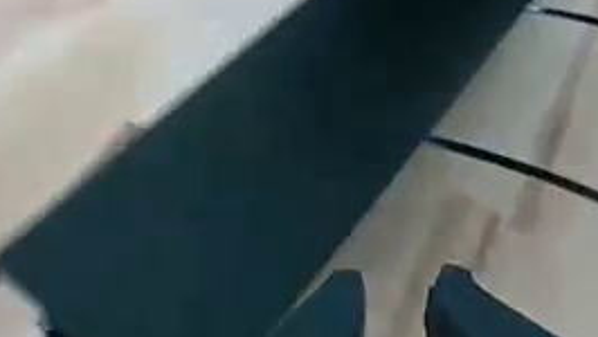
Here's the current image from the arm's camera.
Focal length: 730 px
the point at (x=241, y=183) depth from viewpoint (cm): 16.4
greater camera distance (the point at (x=585, y=97), the point at (x=228, y=147)): point at (x=585, y=97)
the point at (x=524, y=39) camera distance (cm): 40.1
the point at (x=255, y=59) distance from viewpoint (cm): 18.7
the point at (x=569, y=284) distance to camera (cm): 32.0
the point at (x=486, y=167) z-depth (cm): 34.3
